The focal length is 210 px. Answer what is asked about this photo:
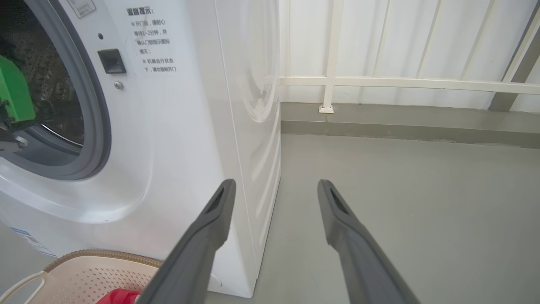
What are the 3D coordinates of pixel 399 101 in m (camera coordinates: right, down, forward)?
(0.750, -0.394, 1.165)

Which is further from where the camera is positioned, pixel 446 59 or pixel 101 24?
pixel 446 59

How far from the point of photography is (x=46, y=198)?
14.77 inches

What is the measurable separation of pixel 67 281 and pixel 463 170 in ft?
4.168

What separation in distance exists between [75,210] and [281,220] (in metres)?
0.483

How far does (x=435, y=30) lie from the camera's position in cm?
84.8

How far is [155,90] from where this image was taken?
186 mm

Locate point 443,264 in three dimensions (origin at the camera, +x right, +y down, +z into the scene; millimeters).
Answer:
(440, 237, 500)

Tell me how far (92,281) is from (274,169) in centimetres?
50.8

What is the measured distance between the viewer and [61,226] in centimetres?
39.3

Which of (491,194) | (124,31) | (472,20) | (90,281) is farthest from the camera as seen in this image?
(472,20)

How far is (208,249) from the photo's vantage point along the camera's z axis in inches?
2.82

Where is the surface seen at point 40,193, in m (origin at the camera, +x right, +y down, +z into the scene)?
(-0.427, 0.045, 0.370)

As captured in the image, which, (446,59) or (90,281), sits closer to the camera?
(90,281)

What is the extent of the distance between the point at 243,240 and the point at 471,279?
55.9 centimetres

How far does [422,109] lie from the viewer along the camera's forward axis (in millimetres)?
1117

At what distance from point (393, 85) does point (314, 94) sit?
1.321 ft

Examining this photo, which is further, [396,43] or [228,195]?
[396,43]

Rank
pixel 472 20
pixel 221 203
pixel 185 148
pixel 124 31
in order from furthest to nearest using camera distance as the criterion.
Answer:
pixel 472 20
pixel 185 148
pixel 124 31
pixel 221 203

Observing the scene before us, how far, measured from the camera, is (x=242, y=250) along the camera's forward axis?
1.112ft

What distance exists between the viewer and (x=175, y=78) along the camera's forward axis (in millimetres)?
176

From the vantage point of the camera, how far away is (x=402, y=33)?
0.955 m

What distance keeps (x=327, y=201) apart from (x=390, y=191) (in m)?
0.749
